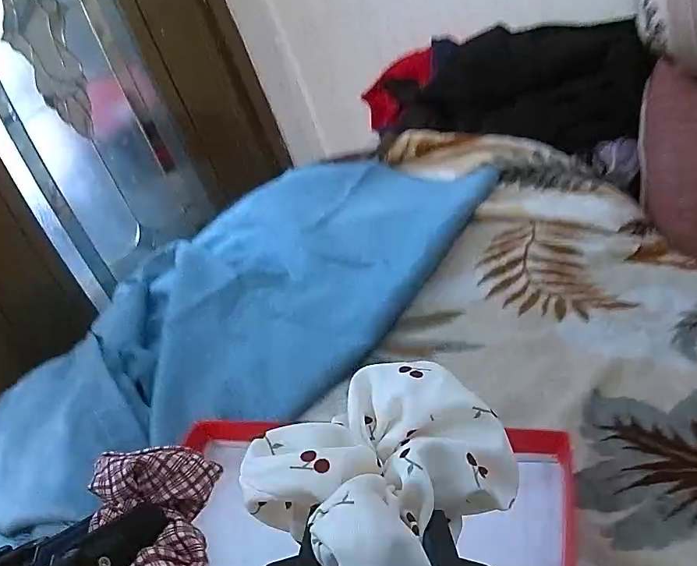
Prompt: So is point [41, 531] further from the camera than 60 cm, would you say?
Response: No.

Prompt: Is the cherry scrunchie at [380, 453] less than 4.5 cm from the camera?
Response: No.

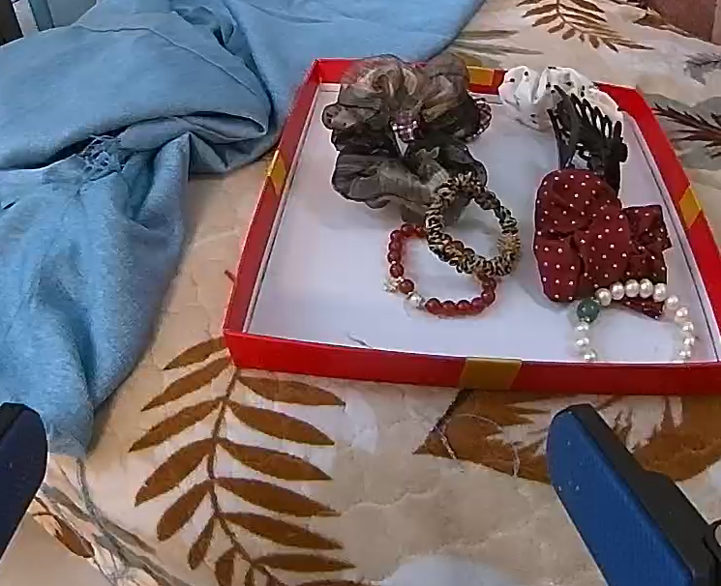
Prompt: So is the red tray at [480, 369] further from the camera than 10 cm, would you say?
Response: Yes.

Prompt: Is point [420, 523] less than 36 cm from the camera?
Response: Yes.

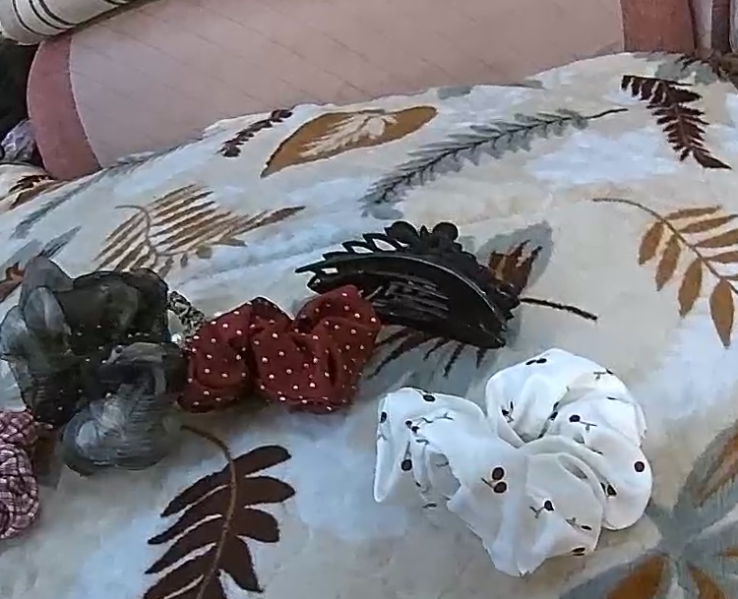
Prompt: So is point [207, 278] further from the camera than 15 cm, would you say?
Response: Yes.

Prompt: Is point [342, 365] less than 10 cm from the camera?
Response: No.

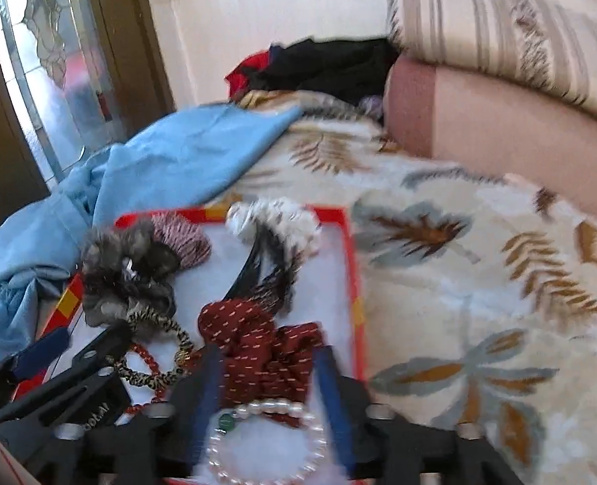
Prompt: So is point [368, 235] further from the camera than 10 cm, would you say?
Response: Yes.

Prompt: Is point [97, 242] less than 30 cm from the camera?
Response: Yes.

